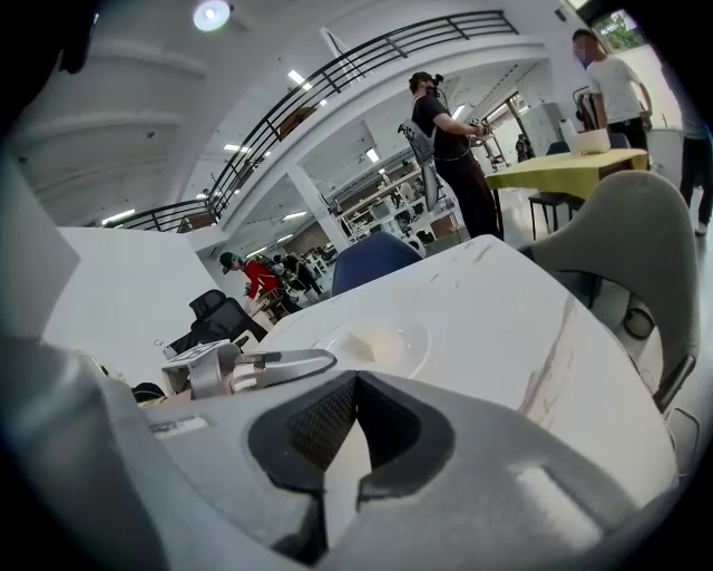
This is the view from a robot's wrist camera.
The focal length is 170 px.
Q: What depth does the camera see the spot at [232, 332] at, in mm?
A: 1157 mm
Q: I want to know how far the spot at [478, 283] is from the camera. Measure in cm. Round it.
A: 20 cm
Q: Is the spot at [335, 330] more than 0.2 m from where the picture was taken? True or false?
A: true
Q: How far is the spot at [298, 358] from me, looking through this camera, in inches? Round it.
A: 6 in
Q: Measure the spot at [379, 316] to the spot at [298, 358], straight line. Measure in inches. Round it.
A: 6 in
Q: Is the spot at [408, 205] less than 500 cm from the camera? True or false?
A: true
